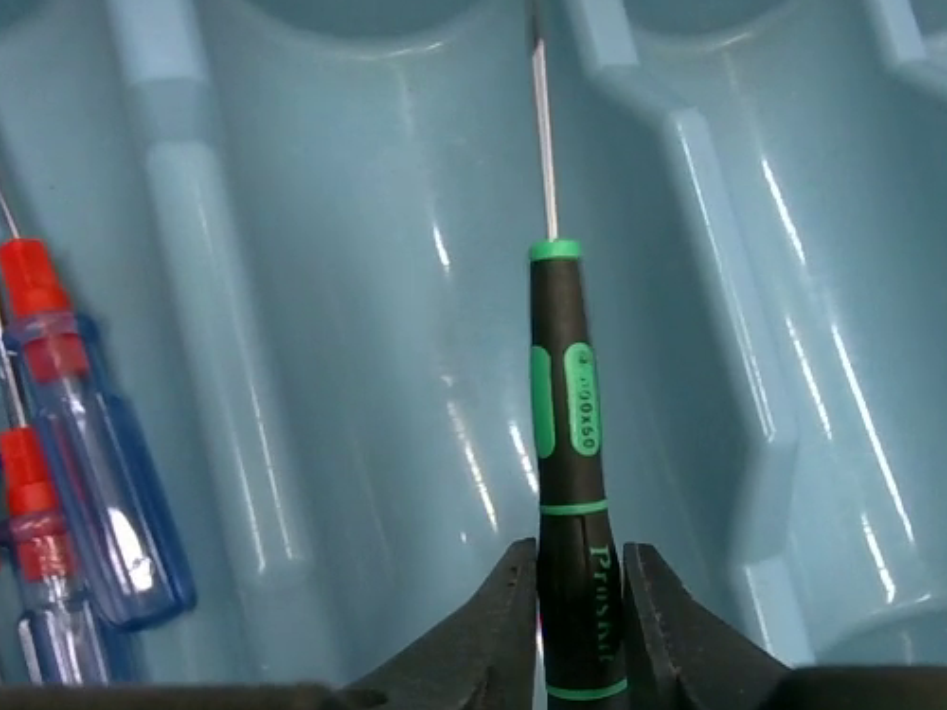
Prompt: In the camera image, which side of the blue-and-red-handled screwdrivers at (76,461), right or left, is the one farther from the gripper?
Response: left

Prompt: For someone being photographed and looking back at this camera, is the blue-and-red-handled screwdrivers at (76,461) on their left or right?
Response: right

